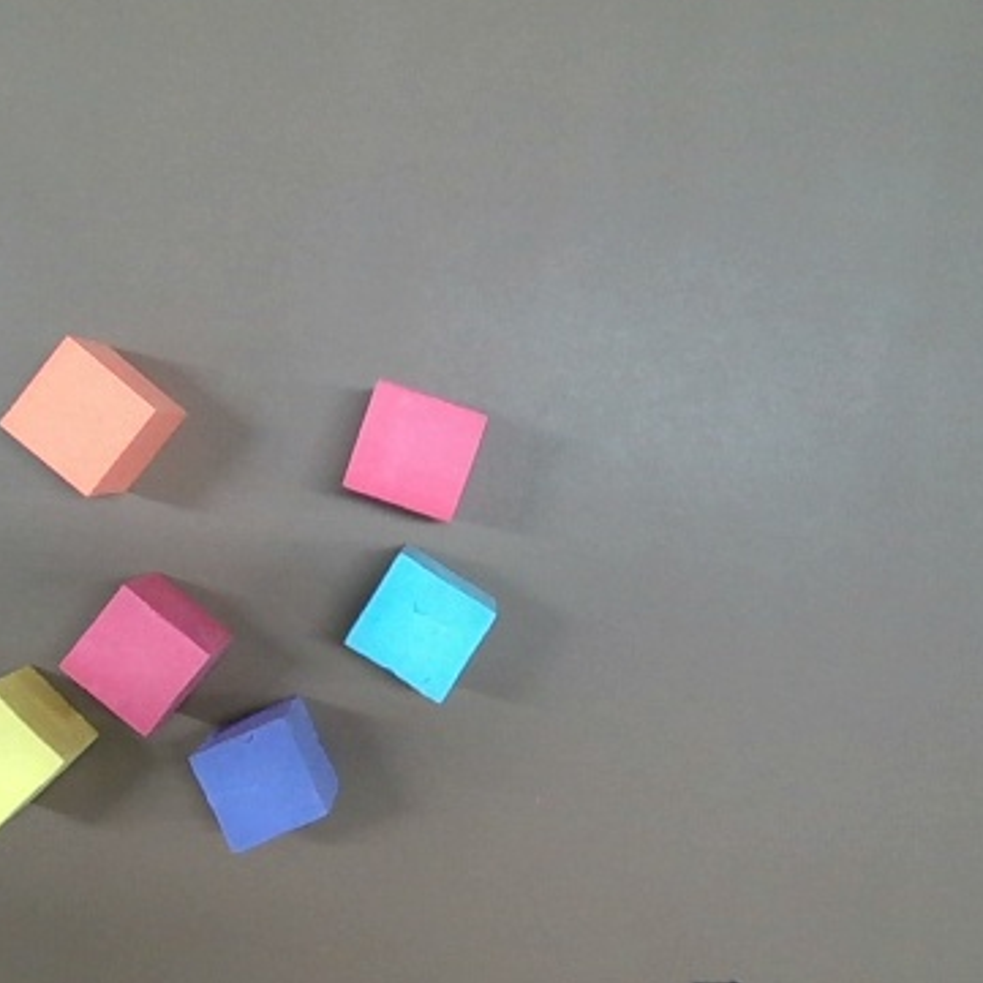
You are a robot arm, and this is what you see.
**Looking from the camera, on which side of the light blue block at (426, 619) would you find the orange block at (93, 415), left or right?
(A) left
(B) right**
(A) left

**Sweeping upward from the bottom border of the picture, would the light blue block at (426, 619) be reached before the orange block at (93, 415)?
(A) yes
(B) no**
(A) yes

**After the wrist spins the camera 180 degrees about its viewing axis, where does the yellow block at (14, 736) appear, left or right?
(A) left
(B) right**
(B) right

**A puck slides from the pink block at (153, 641) horizontally toward the left border of the image. Will it go over the image's central vertical line?
(A) yes
(B) no**
(B) no

**Which way in the image would the pink block at (153, 641) need to slide to cover the light blue block at (426, 619), left or right?
(A) left
(B) right**
(B) right

